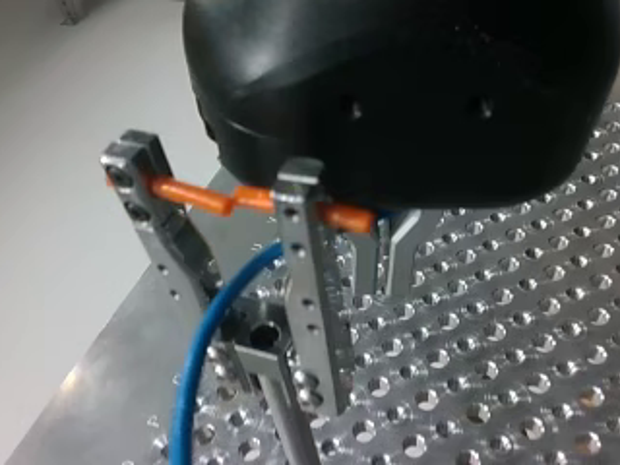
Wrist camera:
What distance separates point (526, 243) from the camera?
~29.2cm
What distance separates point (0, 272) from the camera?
~139.5cm
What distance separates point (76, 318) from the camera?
~127.5cm
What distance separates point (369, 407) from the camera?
~24.0cm
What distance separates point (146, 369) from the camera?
~26.1cm
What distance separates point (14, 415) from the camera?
~114.3cm
